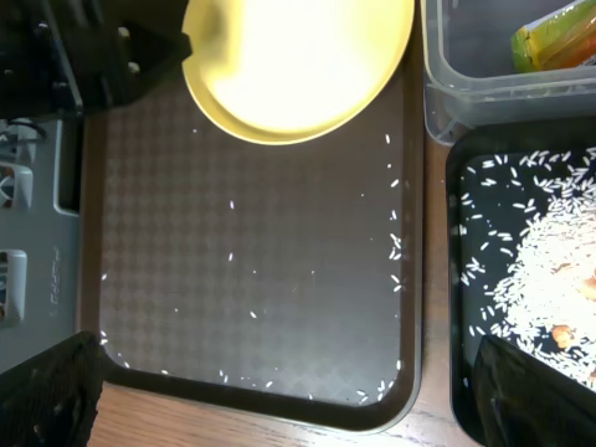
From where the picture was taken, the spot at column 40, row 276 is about 34.1cm away.
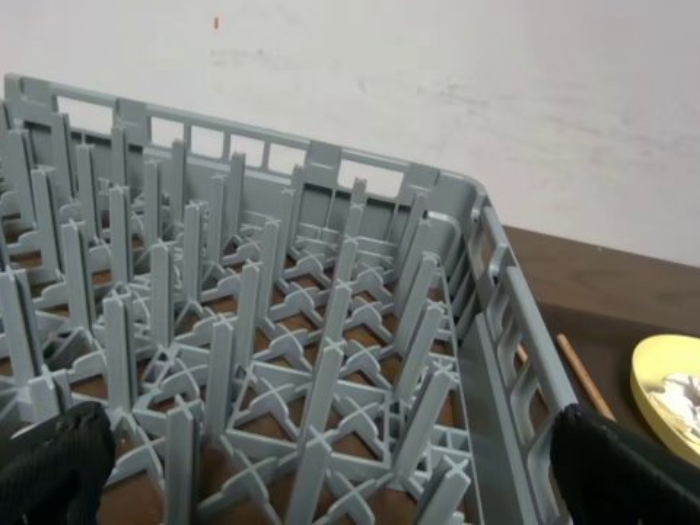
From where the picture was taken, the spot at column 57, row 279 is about 33.8cm away.
